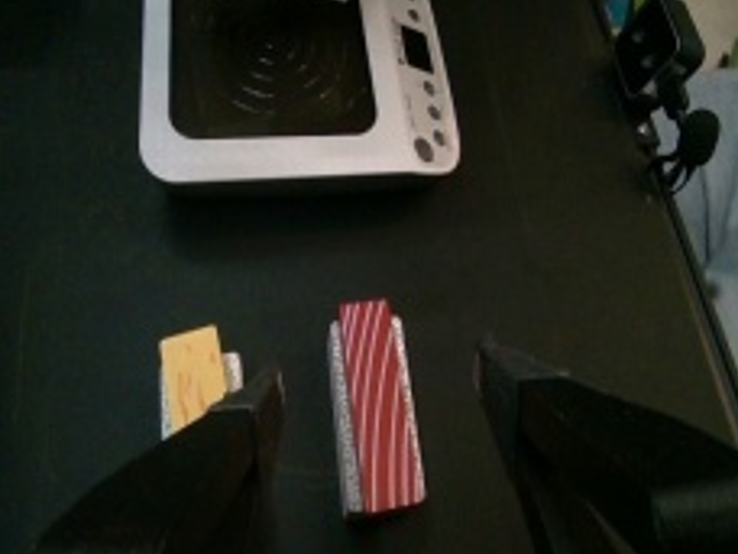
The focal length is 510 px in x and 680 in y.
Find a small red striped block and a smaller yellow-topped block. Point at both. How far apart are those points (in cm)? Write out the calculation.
Small red striped block: at (377, 409), depth ~ 22.8 cm
Smaller yellow-topped block: at (208, 377), depth ~ 21.2 cm
Difference in the image plane ~ 7.2 cm
Depth difference = 22.8 - 21.2 = 1.6 cm
Straight-line distance = sqrt(difference in the image plane**2 + depth difference**2) = sqrt(7.2**2 + 1.6**2) = 7.4 cm
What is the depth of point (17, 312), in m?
0.238
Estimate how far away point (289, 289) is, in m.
0.269
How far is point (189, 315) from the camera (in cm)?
25.3
